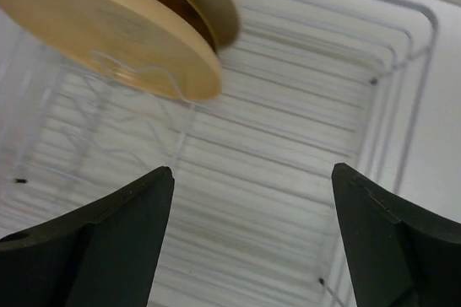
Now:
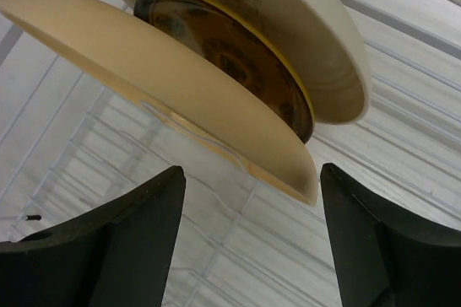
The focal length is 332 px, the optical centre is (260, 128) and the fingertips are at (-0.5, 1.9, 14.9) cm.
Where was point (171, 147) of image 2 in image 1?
[124, 101]
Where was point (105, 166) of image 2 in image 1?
[72, 128]
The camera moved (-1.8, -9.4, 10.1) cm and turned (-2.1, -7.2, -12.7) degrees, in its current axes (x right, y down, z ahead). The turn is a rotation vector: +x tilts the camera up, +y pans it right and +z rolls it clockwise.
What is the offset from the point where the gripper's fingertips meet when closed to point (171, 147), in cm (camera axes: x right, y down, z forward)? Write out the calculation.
Same point in image 1: (124, 101)
Lens distortion: small
With the camera's turn undone = (124, 101) rotated by (2.1, 7.2, 12.7) degrees = (180, 66)
Disparity in y = 66 - 147 = -81 px
Pixels from centre = 66 - 128 = -62 px
Depth = (focal length · move down - pixels from centre · move ahead) / disparity = (332 · (-9.4) - (-62) · 10.1) / (-81) = (-3120.8 - (-626.2)) / (-81) = -2494.6 / (-81) = 30.8 cm
Right of the camera = (x - centre x) · depth / focal length = (171 - 260) · 30.8 / 332 = -8.3 cm
Down from the camera = (y - centre y) · depth / focal length = (147 - 128) · 30.8 / 332 = 1.8 cm
From the fingertips = (right, down, depth) - fingertips = (-8.3, 1.8, 30.8) - (-0.5, 1.9, 14.9) = (-7.8, -0.1, 15.9) cm
Is that point where the fingertips would close? no
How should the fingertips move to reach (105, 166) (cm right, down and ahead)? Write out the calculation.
Same point in image 1: (72, 128)
Lens distortion: small
With the camera's turn undone = (72, 128) rotated by (2.1, 7.2, 12.7) degrees = (129, 82)
Disparity in y = 82 - 166 = -84 px
Pixels from centre = 82 - 128 = -46 px
Depth = (focal length · move down - pixels from centre · move ahead) / disparity = (332 · (-9.4) - (-46) · 10.1) / (-84) = (-3120.8 - (-464.6)) / (-84) = -2656.2 / (-84) = 31.6 cm
Right of the camera = (x - centre x) · depth / focal length = (105 - 260) · 31.6 / 332 = -14.8 cm
Down from the camera = (y - centre y) · depth / focal length = (166 - 128) · 31.6 / 332 = 3.6 cm
From the fingertips = (right, down, depth) - fingertips = (-14.8, 3.6, 31.6) - (-0.5, 1.9, 14.9) = (-14.3, 1.7, 16.7) cm
Is that point where the fingertips would close? no
